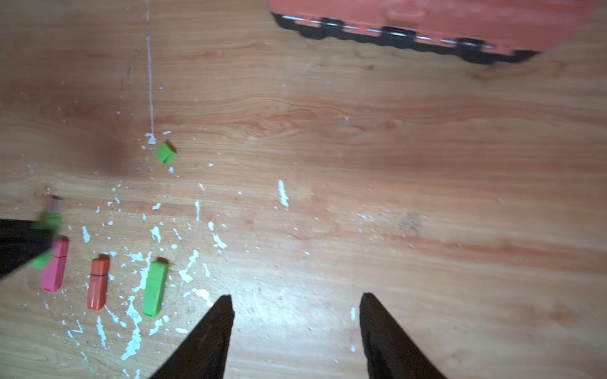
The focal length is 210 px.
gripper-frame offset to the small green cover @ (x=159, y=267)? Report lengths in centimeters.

16.2 centimeters to the left, 10.3 centimeters down and 11.7 centimeters forward

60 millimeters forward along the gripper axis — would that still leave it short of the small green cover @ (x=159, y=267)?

yes

